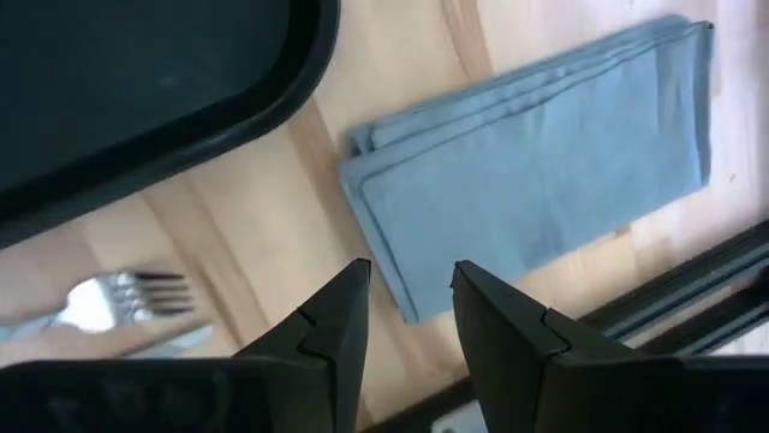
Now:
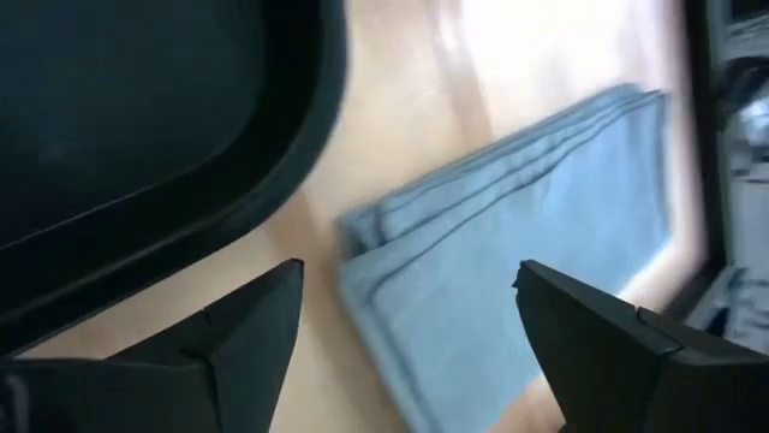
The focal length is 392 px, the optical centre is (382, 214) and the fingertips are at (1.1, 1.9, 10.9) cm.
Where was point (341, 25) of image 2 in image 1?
out of view
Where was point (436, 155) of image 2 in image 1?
[433, 85]
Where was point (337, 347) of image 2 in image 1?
[339, 222]
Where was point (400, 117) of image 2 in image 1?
[401, 54]
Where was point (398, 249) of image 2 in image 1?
[384, 155]
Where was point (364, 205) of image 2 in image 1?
[365, 121]
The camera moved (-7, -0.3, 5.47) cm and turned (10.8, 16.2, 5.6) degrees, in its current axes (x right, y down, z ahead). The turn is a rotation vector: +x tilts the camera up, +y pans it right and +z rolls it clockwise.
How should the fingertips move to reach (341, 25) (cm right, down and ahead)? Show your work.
Match in image 1: out of view, so can't triangulate
Estimated depth: about 13.2 cm
Right of the camera = (x - centre x) * depth / focal length = (341 - 382) * 13.2 / 392 = -1.4 cm
Down from the camera = (y - centre y) * depth / focal length = (25 - 214) * 13.2 / 392 = -6.4 cm
Offset = (right, down, depth) - fingertips = (-1.4, -6.4, 13.2) - (1.1, 1.9, 10.9) = (-2.5, -8.3, 2.3) cm
Between the fingers? no
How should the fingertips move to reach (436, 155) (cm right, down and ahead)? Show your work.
Match in image 1: (433, 85)
Lens distortion: small
Corrected for the turn = (433, 85) rotated by (-10.8, -16.2, -5.6) degrees = (313, 164)
Parallax in x = 313 - 436 = -123 px
Pixels from centre = 313 - 382 = -69 px
Depth = (focal length * move right - pixels from centre * move ahead) / parallax = (392 * (-7) - (-69) * 5.47) / (-123) = (-2744 - (-377.43)) / (-123) = -2366.57 / (-123) = 19.2 cm
Right of the camera = (x - centre x) * depth / focal length = (436 - 382) * 19.2 / 392 = 2.6 cm
Down from the camera = (y - centre y) * depth / focal length = (155 - 214) * 19.2 / 392 = -2.9 cm
Offset = (right, down, depth) - fingertips = (2.6, -2.9, 19.2) - (1.1, 1.9, 10.9) = (1.5, -4.8, 8.3) cm
Between the fingers? no
